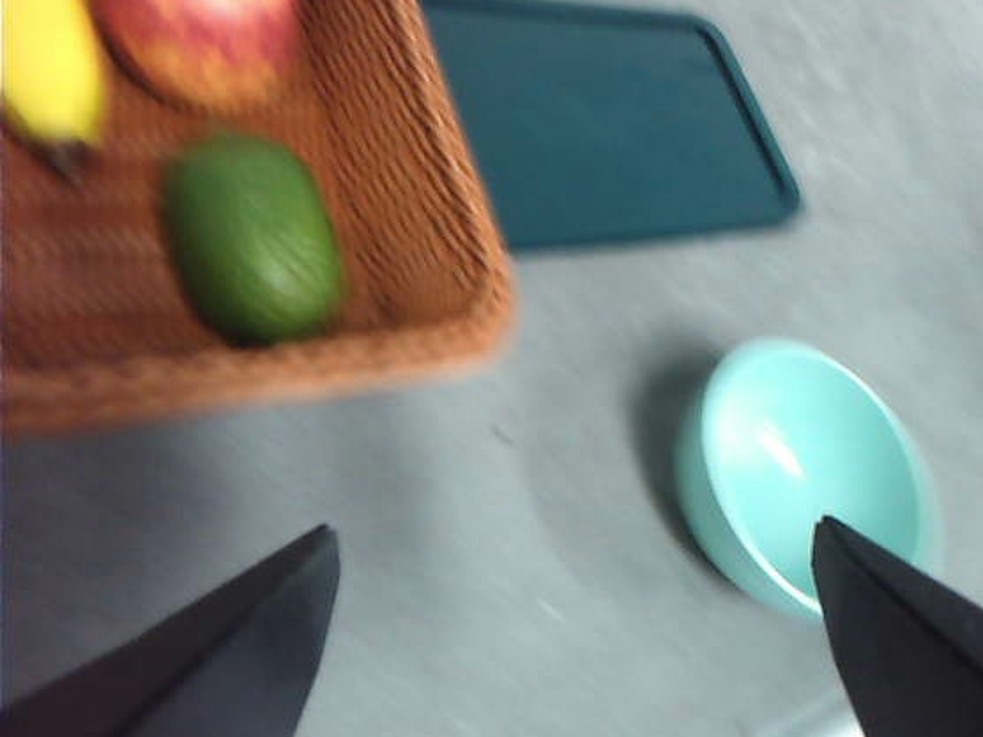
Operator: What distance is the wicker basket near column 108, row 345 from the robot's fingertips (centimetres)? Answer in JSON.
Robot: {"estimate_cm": 23.1}
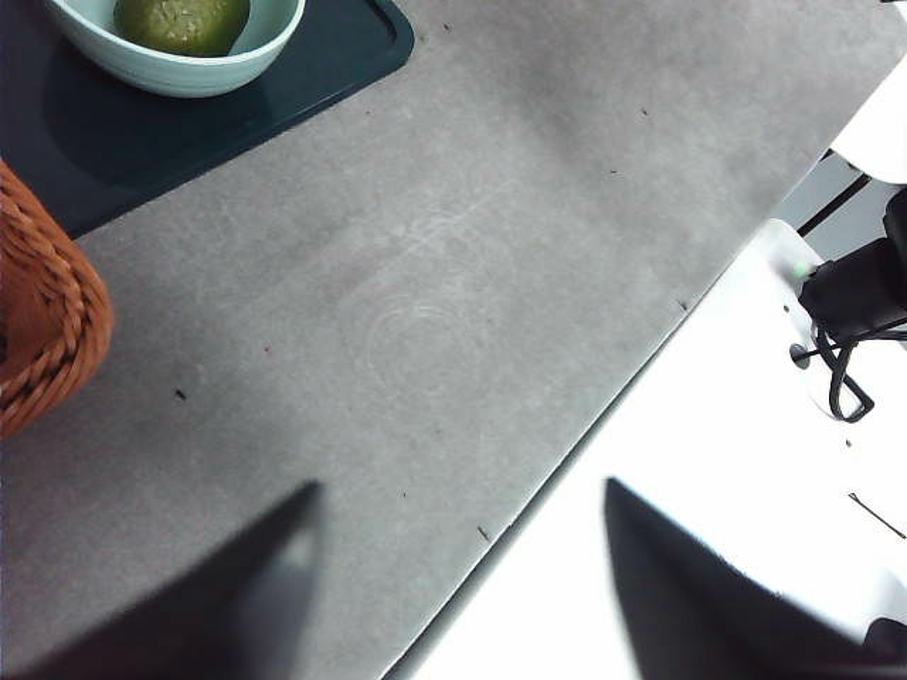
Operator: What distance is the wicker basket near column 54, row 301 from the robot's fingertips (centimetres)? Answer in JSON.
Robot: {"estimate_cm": 18.3}
